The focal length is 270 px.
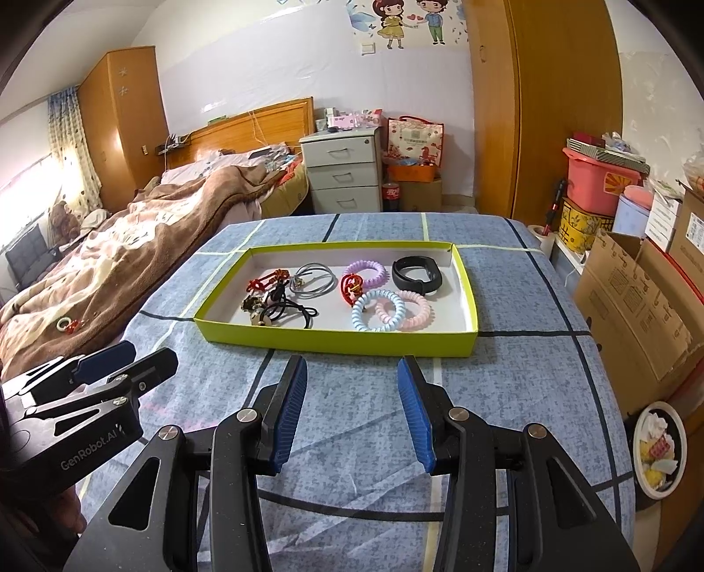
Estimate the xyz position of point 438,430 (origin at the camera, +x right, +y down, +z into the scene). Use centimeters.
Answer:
(2.6, 4.0, 7.1)

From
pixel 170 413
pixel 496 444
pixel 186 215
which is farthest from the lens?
pixel 186 215

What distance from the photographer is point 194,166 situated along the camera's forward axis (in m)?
1.610

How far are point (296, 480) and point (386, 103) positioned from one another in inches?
73.99

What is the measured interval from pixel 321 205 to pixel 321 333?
1.379 meters

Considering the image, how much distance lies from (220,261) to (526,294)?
445mm

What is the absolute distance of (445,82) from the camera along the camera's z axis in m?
1.235

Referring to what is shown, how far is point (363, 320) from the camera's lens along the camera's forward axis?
269 mm

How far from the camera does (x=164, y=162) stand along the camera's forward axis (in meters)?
1.809

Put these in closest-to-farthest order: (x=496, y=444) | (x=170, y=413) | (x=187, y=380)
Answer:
(x=496, y=444)
(x=170, y=413)
(x=187, y=380)

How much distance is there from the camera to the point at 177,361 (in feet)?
0.473

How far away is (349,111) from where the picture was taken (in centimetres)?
149.7

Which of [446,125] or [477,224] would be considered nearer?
[477,224]

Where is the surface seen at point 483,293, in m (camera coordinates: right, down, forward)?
(0.151, -0.002, 0.280)

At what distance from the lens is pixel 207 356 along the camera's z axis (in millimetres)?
253

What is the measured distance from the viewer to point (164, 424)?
0.188m

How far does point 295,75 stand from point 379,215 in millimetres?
1703

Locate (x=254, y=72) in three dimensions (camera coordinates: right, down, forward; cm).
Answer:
(-69.2, -162.3, 137.6)

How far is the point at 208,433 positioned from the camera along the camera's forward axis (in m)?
0.072

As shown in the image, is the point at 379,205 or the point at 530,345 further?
the point at 379,205

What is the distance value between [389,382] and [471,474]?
0.532 feet

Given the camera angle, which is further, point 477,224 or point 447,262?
point 477,224

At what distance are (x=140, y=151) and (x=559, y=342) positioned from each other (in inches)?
105.24
